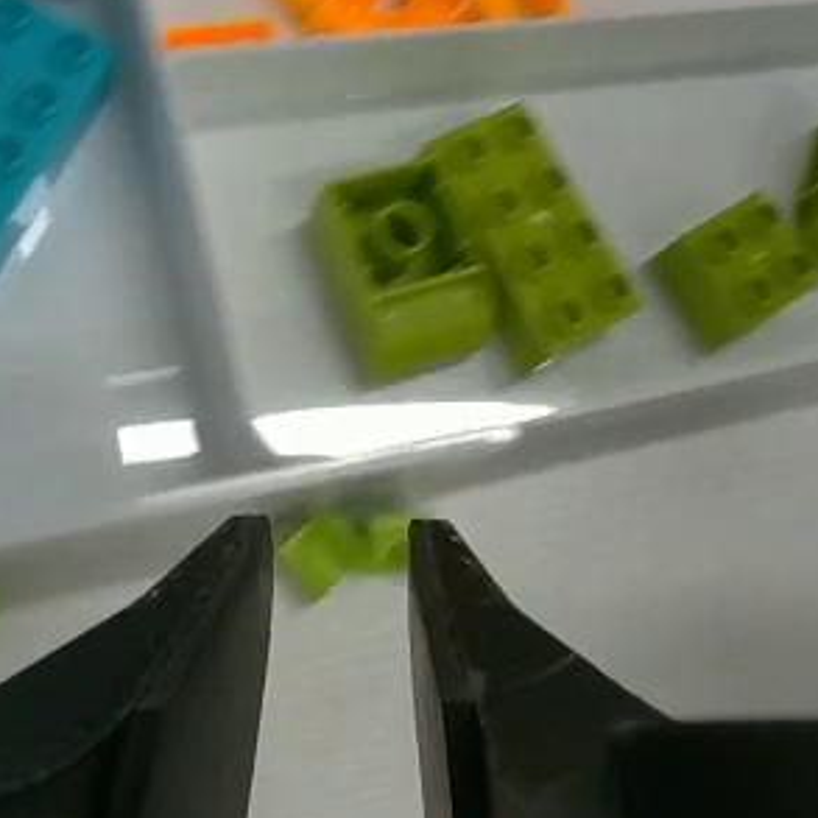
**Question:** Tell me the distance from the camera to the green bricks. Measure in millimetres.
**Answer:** roughly 273 millimetres

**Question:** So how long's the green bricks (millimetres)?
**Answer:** roughly 62 millimetres

